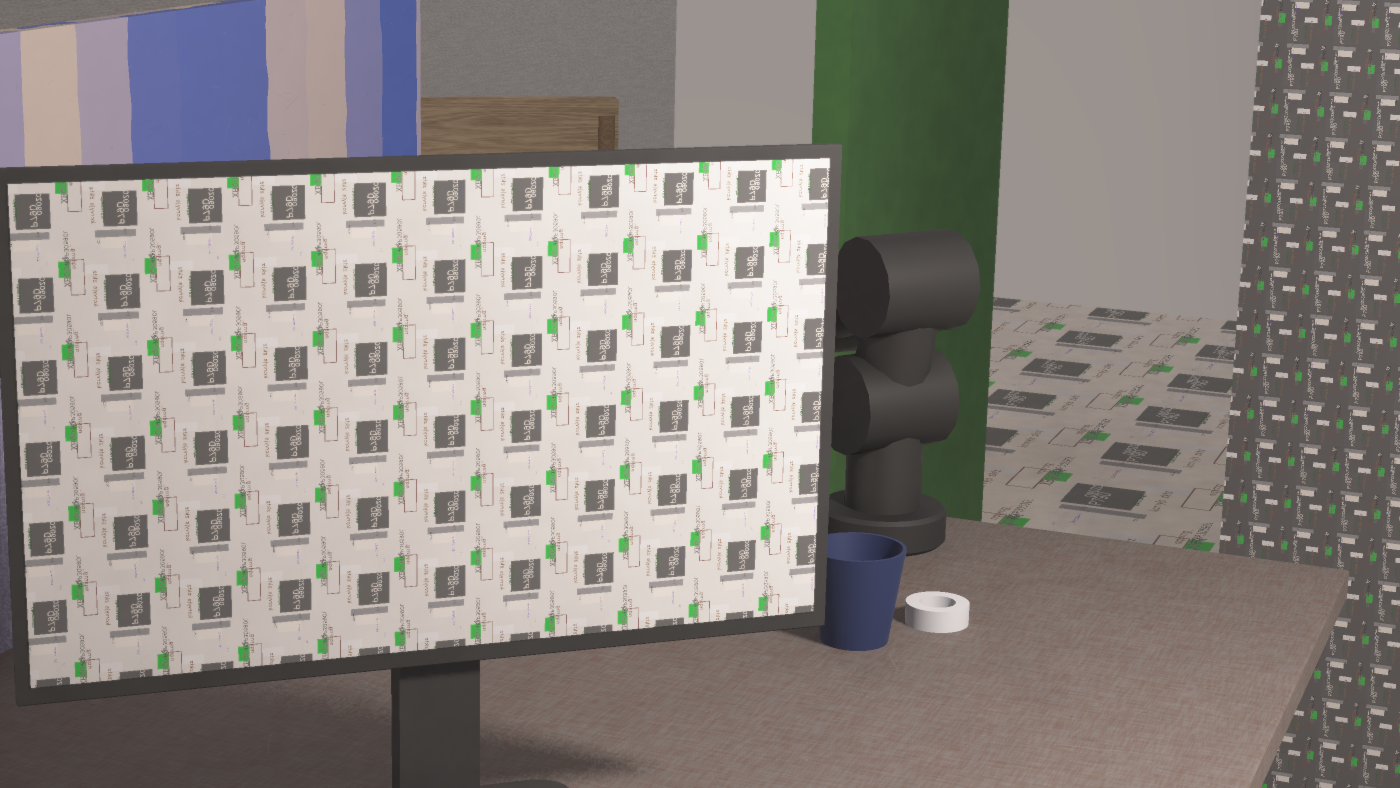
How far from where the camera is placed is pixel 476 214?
5.107ft

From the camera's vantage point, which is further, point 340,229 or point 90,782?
point 90,782

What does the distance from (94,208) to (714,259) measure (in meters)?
0.402

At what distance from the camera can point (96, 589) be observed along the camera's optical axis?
1.530 m

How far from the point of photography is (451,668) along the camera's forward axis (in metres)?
1.635

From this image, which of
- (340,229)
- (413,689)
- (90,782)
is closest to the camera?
(340,229)

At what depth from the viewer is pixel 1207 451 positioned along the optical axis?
17.126 ft

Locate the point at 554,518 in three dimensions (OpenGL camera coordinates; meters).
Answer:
(-0.097, -0.083, -1.624)

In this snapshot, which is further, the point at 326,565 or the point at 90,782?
the point at 90,782

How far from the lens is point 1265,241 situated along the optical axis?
3192 mm

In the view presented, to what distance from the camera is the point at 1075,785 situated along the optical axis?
1799 mm

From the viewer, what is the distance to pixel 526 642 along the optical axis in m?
1.639

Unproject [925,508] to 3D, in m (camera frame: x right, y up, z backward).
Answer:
(0.217, -0.110, -2.360)

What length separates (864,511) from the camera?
2341 millimetres

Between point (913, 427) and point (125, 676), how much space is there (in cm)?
96.1

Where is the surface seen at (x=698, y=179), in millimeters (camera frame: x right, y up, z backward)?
(-1, 140, -1602)

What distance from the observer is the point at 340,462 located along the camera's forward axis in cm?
156.5

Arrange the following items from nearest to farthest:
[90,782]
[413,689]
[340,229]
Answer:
[340,229] < [413,689] < [90,782]

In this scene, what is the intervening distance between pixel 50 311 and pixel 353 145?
1.006 meters

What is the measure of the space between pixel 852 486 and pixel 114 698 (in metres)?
0.755

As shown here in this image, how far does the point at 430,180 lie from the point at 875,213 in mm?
1897

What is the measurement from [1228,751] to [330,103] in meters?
1.094
